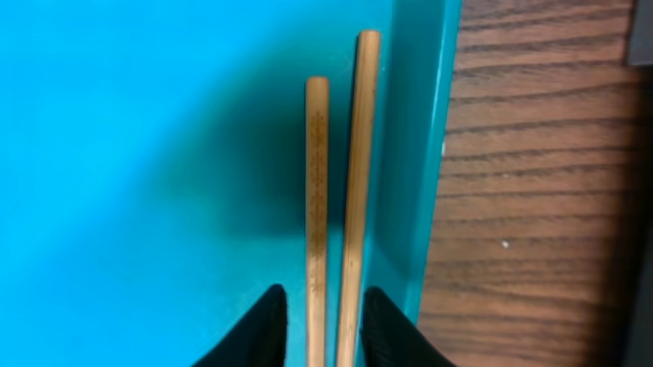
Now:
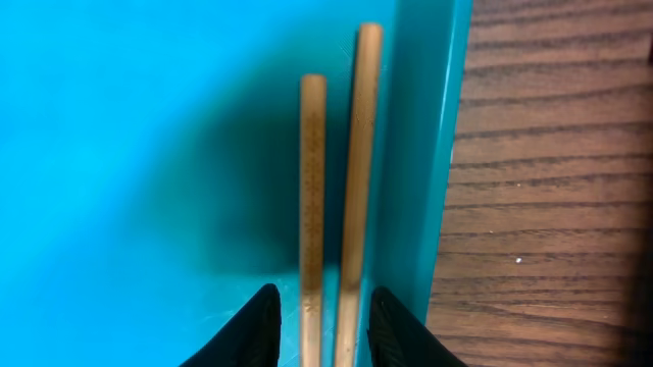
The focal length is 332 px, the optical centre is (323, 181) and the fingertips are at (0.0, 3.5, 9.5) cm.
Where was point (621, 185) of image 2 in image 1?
[598, 175]
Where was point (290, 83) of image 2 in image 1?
[293, 81]
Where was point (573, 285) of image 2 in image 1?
[555, 267]
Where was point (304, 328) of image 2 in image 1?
[310, 307]
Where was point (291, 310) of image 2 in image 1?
[298, 289]
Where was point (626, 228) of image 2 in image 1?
[602, 214]
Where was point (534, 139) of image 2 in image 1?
[518, 133]
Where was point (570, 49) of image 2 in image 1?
[551, 51]
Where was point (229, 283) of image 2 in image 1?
[241, 265]
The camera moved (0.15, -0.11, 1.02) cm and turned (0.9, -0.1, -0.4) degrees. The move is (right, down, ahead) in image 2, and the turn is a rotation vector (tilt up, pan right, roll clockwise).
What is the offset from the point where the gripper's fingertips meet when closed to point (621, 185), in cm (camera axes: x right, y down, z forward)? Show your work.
In image 1: (598, 175)
Lens distortion: small
With the camera's turn undone = (598, 175) rotated by (-0.9, 0.1, 0.4) degrees = (599, 182)
Parallax in x = 599 - 621 = -22 px
Pixels from centre = 599 - 323 = 276 px
Depth = (focal length * move right - pixels from centre * move ahead) / parallax = (332 * 0.15 - 276 * 1.02) / (-22) = (49.8 - 281.52) / (-22) = -231.72 / (-22) = 10.5 cm
Right of the camera: about 9.6 cm
Down from the camera: about 0.1 cm
Offset = (right, down, depth) - fingertips = (9.6, 0.1, 10.5) - (0.0, 3.5, 9.5) = (9.6, -3.4, 1.0) cm
Is that point where the fingertips would close? no
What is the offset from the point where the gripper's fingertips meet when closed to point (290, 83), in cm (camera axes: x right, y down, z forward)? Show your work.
In image 1: (293, 81)
Lens distortion: small
With the camera's turn undone = (293, 81) rotated by (-0.9, 0.1, 0.4) degrees = (294, 86)
Parallax in x = 294 - 290 = 4 px, too small to triangulate
Depth by eye: about 10.2 cm
Right of the camera = (x - centre x) * depth / focal length = (290 - 323) * 10.2 / 332 = -1.0 cm
Down from the camera = (y - centre y) * depth / focal length = (83 - 181) * 10.2 / 332 = -3.0 cm
Offset = (right, down, depth) - fingertips = (-1.0, -3.0, 10.2) - (0.0, 3.5, 9.5) = (-1.0, -6.5, 0.7) cm
Is that point where the fingertips would close? no
